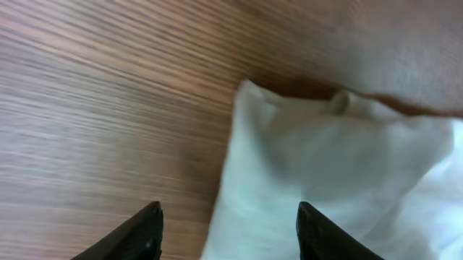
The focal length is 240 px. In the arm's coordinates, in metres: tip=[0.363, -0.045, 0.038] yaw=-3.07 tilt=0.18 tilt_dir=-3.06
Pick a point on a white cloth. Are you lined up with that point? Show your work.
White cloth: at (311, 145)
Where the gripper would land: (215, 149)
Offset right in the picture ≈ 0.056 m
Offset up in the picture ≈ 0.003 m
Picture right, in the arm's axes = (cos(yaw), sin(yaw)) = (cos(-3.07), sin(-3.07)) = (-0.997, -0.072)
Picture up, in the arm's axes = (-sin(yaw), cos(yaw)) = (0.072, -0.997)
Move = offset right × picture right + offset up × picture up = 0.056 × (-0.997, -0.072) + 0.003 × (0.072, -0.997) = (-0.056, -0.007) m
New position = tip + move = (0.363, -0.045) + (-0.056, -0.007) = (0.307, -0.052) m
Length of the move = √((-0.056)² + (-0.007)²) = 0.056 m
Lined up (within 0.02 m)? 0.056 ≥ 0.02, so no
